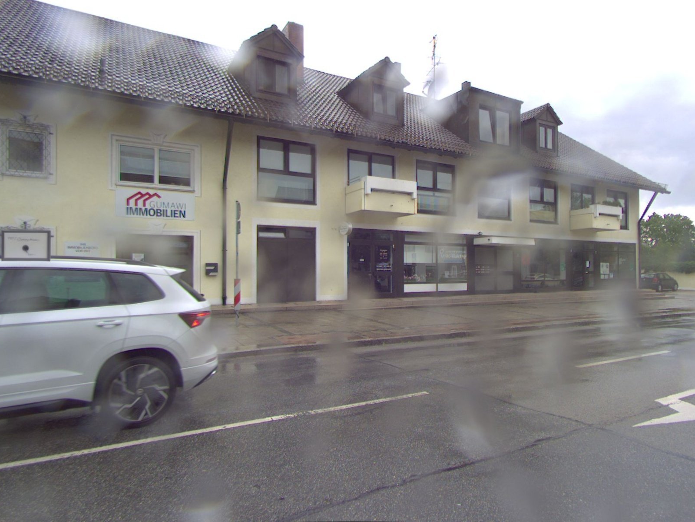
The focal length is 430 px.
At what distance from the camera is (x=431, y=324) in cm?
1105

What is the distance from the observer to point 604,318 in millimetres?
13573

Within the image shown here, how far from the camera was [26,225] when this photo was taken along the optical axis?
1158 centimetres

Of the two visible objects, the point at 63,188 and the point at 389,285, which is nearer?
the point at 63,188

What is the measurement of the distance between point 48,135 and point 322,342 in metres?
10.2

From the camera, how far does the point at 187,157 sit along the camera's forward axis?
1368 cm

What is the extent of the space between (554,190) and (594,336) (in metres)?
14.7

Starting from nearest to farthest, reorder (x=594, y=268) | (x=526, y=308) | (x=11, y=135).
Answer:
(x=11, y=135)
(x=526, y=308)
(x=594, y=268)

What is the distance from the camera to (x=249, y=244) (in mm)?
14516

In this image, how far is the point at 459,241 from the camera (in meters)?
19.1

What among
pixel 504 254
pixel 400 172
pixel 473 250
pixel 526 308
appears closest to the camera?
pixel 526 308

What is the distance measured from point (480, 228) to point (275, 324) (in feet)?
40.4

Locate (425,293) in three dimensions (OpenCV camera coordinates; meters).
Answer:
(3.25, 1.30, 17.67)

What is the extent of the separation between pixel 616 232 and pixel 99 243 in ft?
85.4

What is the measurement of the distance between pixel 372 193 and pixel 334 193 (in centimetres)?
153

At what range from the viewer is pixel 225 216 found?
1413cm

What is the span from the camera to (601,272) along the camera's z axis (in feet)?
78.7

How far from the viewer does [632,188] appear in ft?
84.4

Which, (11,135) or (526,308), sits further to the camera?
(526,308)

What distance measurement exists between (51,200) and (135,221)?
210 cm

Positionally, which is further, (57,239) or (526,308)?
(526,308)

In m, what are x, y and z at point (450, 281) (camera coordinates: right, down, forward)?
(4.54, 0.86, 18.74)

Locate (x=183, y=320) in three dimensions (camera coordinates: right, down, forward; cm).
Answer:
(-167, 59, 438)
